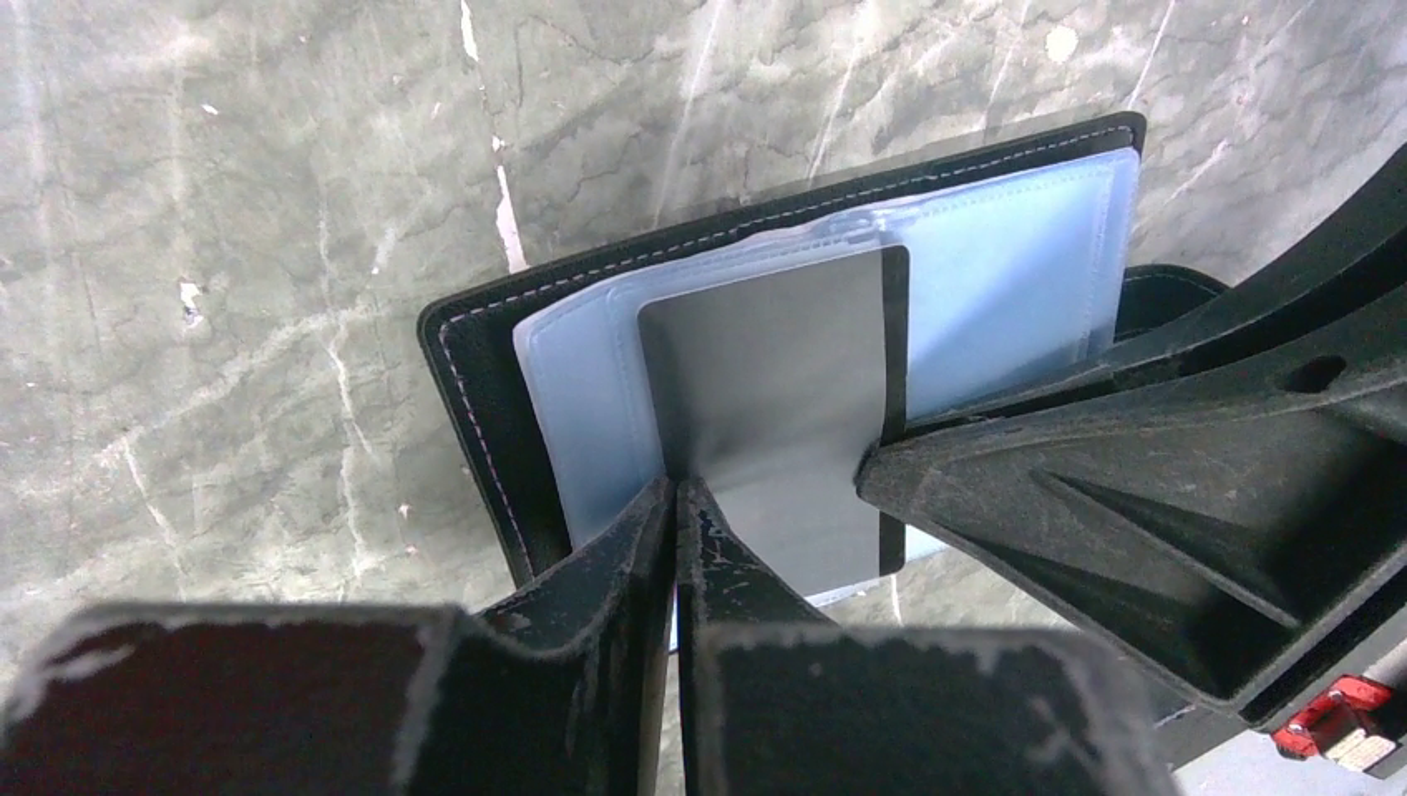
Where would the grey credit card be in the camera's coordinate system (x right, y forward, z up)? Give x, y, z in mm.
15, 141, 11
